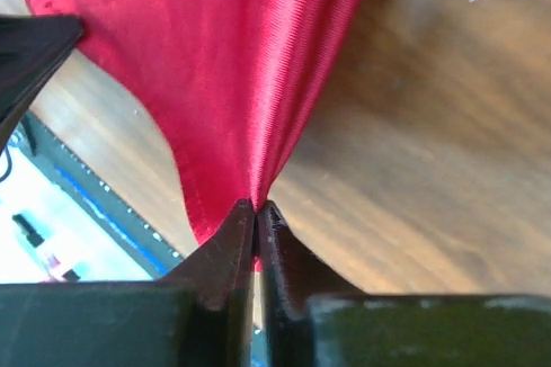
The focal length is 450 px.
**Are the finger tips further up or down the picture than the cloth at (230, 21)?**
Down

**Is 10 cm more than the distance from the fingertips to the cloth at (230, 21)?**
Yep

